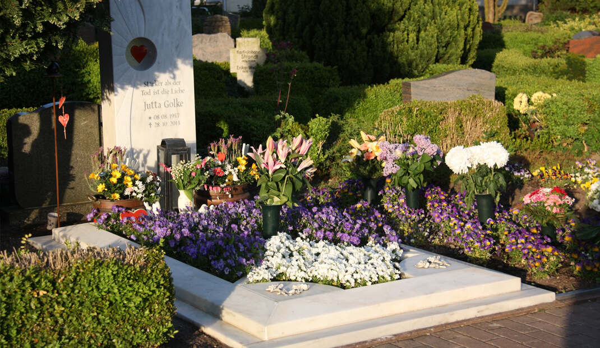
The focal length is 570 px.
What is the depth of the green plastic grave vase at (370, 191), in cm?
694.5
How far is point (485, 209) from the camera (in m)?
6.055
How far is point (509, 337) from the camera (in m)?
3.820
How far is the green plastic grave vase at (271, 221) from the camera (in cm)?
519.5
